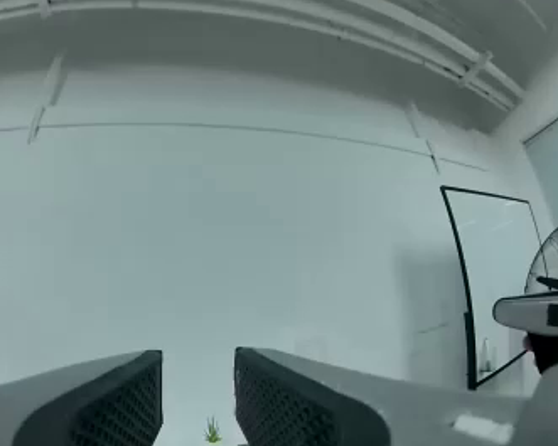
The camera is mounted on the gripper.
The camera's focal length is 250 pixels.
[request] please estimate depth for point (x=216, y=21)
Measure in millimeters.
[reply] Roughly 1756 mm.
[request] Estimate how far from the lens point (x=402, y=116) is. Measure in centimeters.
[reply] Roughly 206.6 cm.
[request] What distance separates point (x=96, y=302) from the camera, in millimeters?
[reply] Roughly 780 mm.
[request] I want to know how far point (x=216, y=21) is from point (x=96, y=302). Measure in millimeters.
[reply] Roughly 2256 mm.
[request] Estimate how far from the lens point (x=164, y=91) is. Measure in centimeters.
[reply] Roughly 127.8 cm.
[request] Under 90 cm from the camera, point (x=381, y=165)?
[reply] Nope.
